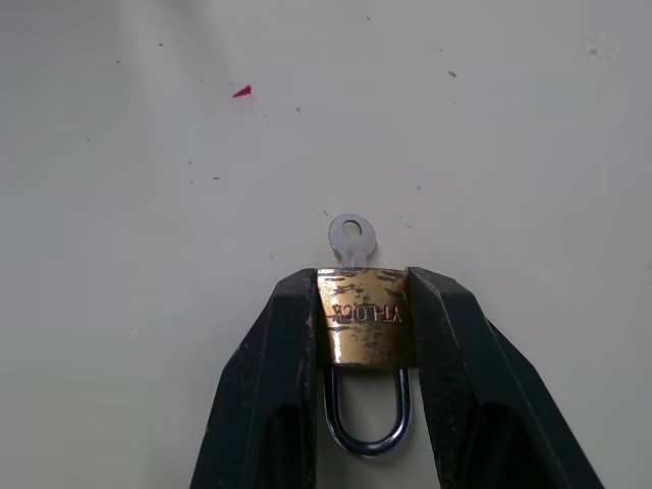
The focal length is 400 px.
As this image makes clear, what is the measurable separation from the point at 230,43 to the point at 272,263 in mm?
86

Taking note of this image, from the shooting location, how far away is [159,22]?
142 mm

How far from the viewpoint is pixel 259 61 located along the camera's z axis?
141 millimetres

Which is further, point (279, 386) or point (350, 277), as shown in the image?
point (350, 277)

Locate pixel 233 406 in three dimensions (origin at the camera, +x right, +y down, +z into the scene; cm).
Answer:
(-1.4, 2.5, 6.1)

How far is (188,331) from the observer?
4.04 inches

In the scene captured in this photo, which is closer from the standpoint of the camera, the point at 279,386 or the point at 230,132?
the point at 279,386

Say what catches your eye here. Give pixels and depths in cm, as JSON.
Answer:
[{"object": "brass padlock", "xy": [366, 328], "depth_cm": 9.1}]

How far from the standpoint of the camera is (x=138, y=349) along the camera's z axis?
99 millimetres

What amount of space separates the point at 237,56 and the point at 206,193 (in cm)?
5.6

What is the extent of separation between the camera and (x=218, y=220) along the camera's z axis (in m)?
0.116

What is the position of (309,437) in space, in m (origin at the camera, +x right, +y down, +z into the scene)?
(-0.002, 0.032, 0.065)

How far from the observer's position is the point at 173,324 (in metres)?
0.103

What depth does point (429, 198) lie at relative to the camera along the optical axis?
0.126m

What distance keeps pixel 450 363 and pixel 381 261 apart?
0.166ft

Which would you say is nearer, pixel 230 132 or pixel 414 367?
pixel 414 367

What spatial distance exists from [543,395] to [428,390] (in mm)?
21

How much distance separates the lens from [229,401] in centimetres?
6.2
